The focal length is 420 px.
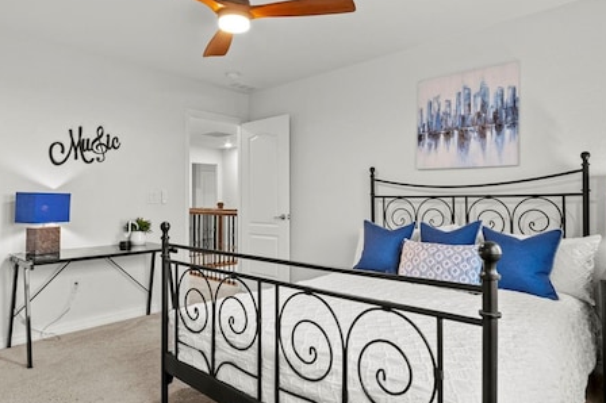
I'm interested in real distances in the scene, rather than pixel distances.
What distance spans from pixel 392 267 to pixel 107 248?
252cm

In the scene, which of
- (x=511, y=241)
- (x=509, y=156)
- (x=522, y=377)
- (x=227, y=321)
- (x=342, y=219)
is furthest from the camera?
(x=342, y=219)

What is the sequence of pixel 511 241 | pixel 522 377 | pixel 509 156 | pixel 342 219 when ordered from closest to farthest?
pixel 522 377
pixel 511 241
pixel 509 156
pixel 342 219

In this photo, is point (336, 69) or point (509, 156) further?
point (336, 69)

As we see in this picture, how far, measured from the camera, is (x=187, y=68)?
418 cm

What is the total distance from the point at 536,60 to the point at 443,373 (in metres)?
2.67

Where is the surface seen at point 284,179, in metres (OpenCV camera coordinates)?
(-0.21, -0.25, 4.64)

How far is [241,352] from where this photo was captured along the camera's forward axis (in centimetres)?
187

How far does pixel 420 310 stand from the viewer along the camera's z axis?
1310 millimetres

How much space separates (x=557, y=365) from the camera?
66.3 inches

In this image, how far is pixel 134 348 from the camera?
3272mm

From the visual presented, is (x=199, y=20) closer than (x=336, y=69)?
Yes

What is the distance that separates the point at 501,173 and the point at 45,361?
145 inches

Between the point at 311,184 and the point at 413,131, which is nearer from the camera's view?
the point at 413,131

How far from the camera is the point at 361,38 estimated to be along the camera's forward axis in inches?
138

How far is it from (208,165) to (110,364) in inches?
272

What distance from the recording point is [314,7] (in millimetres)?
2249

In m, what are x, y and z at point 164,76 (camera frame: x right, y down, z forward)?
(-1.45, -1.31, 4.33)

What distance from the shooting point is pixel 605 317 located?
232cm

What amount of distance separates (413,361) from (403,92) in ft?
9.23

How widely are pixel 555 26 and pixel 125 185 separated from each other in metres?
3.82

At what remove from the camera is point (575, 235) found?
9.54 ft

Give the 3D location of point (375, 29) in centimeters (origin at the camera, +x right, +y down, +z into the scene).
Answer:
(56, -135, 331)
